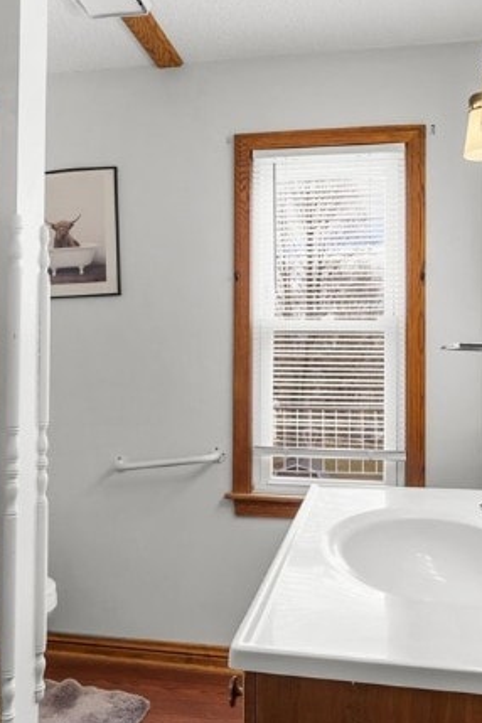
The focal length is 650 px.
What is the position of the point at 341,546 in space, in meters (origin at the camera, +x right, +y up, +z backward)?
(0.21, -0.39, -1.36)

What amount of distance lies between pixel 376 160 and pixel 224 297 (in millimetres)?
803

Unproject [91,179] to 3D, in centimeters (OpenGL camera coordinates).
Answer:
(-62, 76, -273)

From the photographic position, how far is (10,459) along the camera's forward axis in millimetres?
1547

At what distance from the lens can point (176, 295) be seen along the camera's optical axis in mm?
2677

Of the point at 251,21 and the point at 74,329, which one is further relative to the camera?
the point at 74,329

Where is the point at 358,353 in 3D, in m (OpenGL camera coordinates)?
(0.46, 0.03, -2.55)

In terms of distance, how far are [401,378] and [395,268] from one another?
0.43 metres

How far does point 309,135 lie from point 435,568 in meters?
1.76

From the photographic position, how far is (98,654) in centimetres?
268

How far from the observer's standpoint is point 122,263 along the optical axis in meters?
2.73

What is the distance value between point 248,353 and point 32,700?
1404mm

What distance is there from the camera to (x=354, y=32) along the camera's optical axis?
240cm

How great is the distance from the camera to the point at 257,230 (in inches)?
103

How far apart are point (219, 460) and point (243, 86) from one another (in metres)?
1.51

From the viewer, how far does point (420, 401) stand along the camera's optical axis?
2465 mm

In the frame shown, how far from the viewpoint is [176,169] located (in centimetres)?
268

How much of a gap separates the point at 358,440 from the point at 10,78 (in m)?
1.73

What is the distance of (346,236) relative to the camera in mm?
2552
